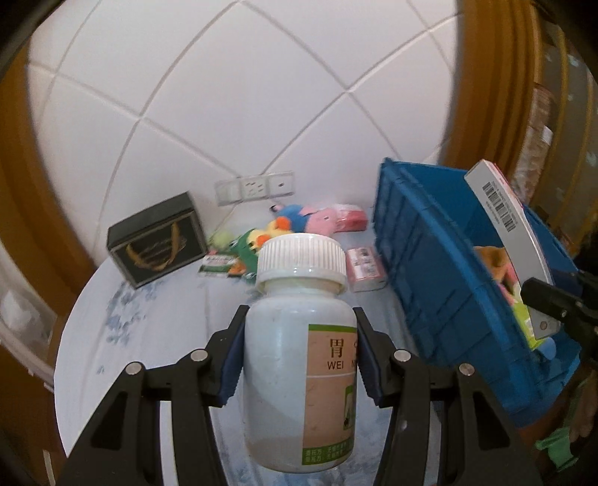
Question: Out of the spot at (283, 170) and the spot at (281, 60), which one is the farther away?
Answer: spot at (283, 170)

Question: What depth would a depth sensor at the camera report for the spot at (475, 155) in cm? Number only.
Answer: 64.8

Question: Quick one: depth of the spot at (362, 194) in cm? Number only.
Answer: 81.2

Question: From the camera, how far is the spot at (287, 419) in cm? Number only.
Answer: 7.1

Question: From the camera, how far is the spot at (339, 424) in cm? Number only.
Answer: 7.4

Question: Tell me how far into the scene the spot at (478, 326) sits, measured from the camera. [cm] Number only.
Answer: 21.4

